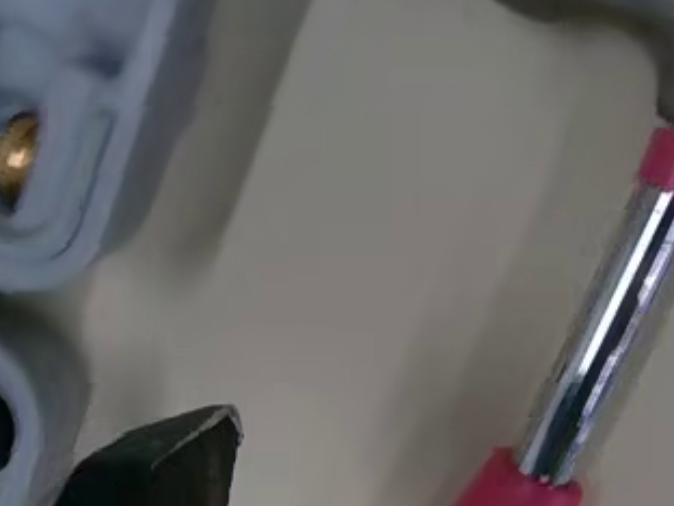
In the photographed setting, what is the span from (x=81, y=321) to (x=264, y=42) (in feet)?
0.179

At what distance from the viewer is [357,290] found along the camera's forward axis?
134mm

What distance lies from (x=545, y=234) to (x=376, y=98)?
0.105 feet

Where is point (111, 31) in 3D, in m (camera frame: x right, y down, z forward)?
(-0.033, -0.032, 0.133)

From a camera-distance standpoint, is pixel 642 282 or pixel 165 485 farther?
pixel 642 282

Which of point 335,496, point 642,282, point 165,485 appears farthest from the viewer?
point 335,496

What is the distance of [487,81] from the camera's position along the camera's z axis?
4.94 inches

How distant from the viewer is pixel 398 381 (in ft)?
0.440

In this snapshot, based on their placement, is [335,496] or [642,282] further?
[335,496]

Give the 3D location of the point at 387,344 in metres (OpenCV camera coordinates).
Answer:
(0.008, 0.015, 0.134)

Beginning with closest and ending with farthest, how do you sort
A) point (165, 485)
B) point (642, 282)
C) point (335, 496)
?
1. point (165, 485)
2. point (642, 282)
3. point (335, 496)

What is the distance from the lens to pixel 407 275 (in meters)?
0.132

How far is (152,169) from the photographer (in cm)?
12.6

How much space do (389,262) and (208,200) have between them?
30 mm

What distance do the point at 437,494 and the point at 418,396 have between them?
0.017 metres

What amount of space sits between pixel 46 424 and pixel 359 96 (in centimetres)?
6.8

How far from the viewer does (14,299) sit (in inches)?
5.77

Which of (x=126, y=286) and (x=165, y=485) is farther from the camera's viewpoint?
(x=126, y=286)

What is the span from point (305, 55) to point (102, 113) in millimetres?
30

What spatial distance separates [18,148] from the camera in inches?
5.13

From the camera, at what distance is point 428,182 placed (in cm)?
12.9

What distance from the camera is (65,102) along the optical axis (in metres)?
0.123

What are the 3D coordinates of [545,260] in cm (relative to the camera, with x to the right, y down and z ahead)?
(3.1, 0.1, 12.6)
